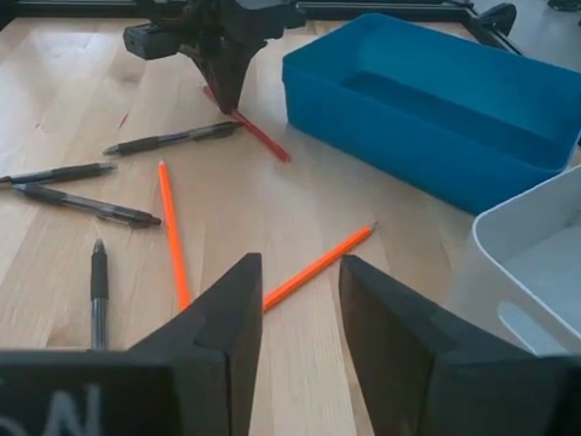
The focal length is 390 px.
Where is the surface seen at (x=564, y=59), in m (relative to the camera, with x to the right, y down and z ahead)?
(1.751, -1.012, 2.617)

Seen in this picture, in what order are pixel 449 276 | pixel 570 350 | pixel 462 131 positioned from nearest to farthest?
pixel 570 350, pixel 449 276, pixel 462 131

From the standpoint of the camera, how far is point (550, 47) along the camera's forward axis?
274.3 cm

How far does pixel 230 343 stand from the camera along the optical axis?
6.1cm

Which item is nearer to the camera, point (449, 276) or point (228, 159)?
point (449, 276)

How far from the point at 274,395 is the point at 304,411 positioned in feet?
0.063

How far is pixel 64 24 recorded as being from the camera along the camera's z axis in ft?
1.887

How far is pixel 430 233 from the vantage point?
1.095ft

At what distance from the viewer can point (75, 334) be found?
24.3 cm

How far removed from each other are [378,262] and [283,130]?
184 mm

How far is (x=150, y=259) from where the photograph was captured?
29.0 cm

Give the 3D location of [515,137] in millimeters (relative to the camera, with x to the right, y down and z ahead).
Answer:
(240, -86, 435)

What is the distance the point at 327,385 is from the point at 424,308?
0.595 ft

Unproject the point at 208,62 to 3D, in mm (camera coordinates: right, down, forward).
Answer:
(-79, -150, 373)

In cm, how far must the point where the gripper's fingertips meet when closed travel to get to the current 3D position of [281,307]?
16.9

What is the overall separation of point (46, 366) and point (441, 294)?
11.49 inches

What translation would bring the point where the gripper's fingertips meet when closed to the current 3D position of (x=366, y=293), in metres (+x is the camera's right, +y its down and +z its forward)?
(0.014, -0.002, -0.024)

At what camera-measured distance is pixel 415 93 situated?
0.483 meters

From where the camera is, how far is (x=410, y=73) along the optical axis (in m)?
0.482

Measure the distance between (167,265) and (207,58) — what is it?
0.206m

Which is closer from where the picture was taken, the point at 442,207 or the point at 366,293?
the point at 366,293

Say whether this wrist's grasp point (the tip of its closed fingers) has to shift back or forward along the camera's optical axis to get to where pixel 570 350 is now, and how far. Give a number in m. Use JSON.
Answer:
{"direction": "forward", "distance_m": 0.081}

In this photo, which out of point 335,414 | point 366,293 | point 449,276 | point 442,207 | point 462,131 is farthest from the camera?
point 462,131

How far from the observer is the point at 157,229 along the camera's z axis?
31.0 centimetres

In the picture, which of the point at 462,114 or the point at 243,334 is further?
the point at 462,114

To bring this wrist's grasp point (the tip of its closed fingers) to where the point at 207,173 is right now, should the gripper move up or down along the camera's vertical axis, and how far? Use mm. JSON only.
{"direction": "up", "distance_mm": 59}

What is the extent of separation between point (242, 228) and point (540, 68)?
339 millimetres
